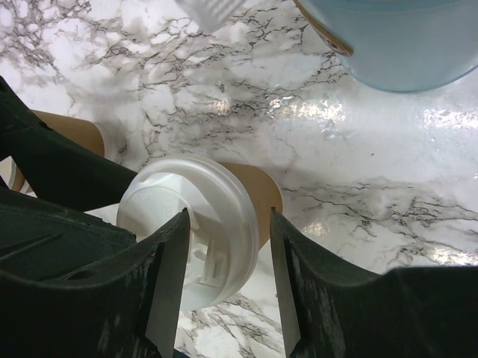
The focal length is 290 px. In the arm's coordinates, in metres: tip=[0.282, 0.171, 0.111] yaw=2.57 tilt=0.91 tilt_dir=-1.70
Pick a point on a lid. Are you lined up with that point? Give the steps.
Lid: at (194, 186)
Where the gripper would land, going straight down: (229, 219)
Offset right in the picture ≈ -0.017 m
Offset up in the picture ≈ 0.017 m
Picture right, in the arm's axes = (cos(yaw), sin(yaw)) = (cos(2.57), sin(2.57)) = (-0.841, 0.541)
Picture up, in the arm's axes = (-sin(yaw), cos(yaw)) = (-0.541, -0.841)
Move = offset right × picture right + offset up × picture up = -0.017 × (-0.841, 0.541) + 0.017 × (-0.541, -0.841) = (0.005, -0.023) m
New position = tip + move = (0.282, 0.171) + (0.005, -0.023) = (0.287, 0.148) m
Length of the move = √(0.005² + (-0.023)²) = 0.024 m
Lined up (within 0.02 m)? 0.024 ≥ 0.02, so no
